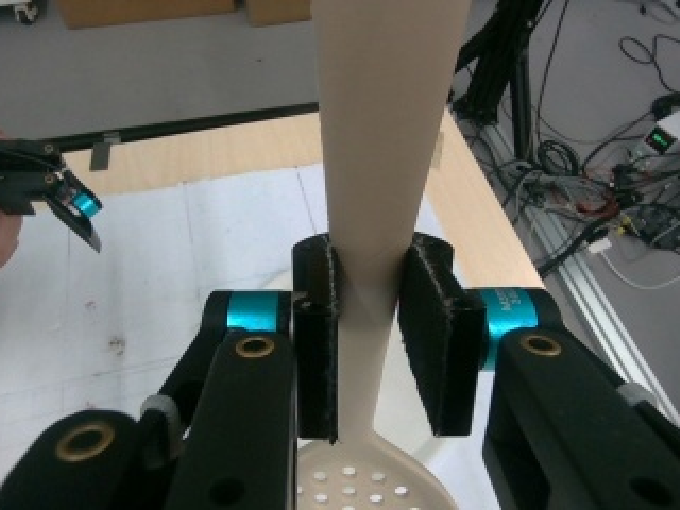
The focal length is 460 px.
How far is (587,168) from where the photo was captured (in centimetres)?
145.7

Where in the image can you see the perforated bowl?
[370, 485]

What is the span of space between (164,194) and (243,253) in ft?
0.39

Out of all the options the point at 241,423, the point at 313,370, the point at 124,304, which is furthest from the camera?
the point at 124,304

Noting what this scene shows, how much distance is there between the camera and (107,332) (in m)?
0.42

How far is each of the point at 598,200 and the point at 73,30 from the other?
1.85 meters

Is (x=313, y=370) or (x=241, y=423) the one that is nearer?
(x=241, y=423)

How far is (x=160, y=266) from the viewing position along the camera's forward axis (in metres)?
0.46

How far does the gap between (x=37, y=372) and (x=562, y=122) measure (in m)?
1.64

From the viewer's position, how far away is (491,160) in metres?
1.43

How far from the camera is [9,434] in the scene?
36.6cm

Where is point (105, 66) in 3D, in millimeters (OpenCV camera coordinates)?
(-800, -641, 1530)

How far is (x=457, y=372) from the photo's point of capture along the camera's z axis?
0.256 feet

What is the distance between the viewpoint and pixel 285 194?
50.9cm

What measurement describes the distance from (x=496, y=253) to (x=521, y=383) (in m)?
0.46

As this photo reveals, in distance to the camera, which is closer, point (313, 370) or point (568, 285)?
point (313, 370)

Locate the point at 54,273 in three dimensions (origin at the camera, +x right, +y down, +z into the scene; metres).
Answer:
(-0.284, 0.018, 0.444)

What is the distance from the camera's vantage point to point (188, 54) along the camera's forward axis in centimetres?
158.5
